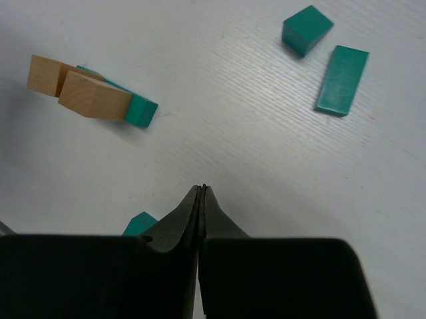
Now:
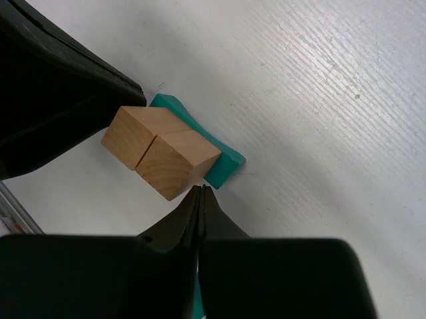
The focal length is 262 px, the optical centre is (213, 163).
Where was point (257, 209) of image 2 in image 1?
[176, 141]
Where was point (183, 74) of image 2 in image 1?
[98, 53]
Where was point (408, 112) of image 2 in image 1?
[256, 38]
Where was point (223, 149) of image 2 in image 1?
[134, 93]
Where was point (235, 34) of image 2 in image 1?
[129, 15]
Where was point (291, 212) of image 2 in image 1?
[201, 136]
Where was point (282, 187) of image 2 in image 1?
[189, 117]
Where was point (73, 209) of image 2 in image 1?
[30, 194]
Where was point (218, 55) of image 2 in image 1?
[121, 33]
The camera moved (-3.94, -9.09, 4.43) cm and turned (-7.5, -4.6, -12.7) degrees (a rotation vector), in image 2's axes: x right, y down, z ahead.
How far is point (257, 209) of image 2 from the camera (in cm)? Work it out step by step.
Same point in image 1: (176, 141)
Lens distortion: small
Without the rotation = (176, 141) rotated by (7.5, 4.6, 12.7) degrees = (206, 101)
Shift in y = 101 - 209 = -108 px
Pixels from centre = 101 - 163 = -62 px
Depth = (focal length · move down - pixels from centre · move ahead) / shift = (262 · (-9.09) - (-62) · 4.43) / (-108) = (-2381.58 - (-274.66)) / (-108) = -2106.92 / (-108) = 19.5 cm
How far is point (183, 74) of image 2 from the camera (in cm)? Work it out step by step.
Same point in image 1: (98, 53)
Lens distortion: small
Without the rotation = (98, 53) rotated by (7.5, 4.6, 12.7) degrees = (147, -8)
Shift in y = -8 - 74 = -82 px
Pixels from centre = -8 - 163 = -171 px
Depth = (focal length · move down - pixels from centre · move ahead) / shift = (262 · (-9.09) - (-171) · 4.43) / (-82) = (-2381.58 - (-757.53)) / (-82) = -1624.05 / (-82) = 19.8 cm
